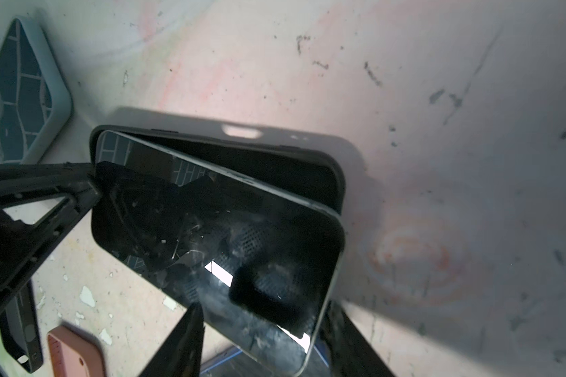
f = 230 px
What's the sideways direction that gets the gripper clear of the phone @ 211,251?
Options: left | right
right
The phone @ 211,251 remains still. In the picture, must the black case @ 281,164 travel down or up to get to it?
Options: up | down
down
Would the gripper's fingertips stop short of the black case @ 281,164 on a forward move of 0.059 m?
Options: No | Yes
No
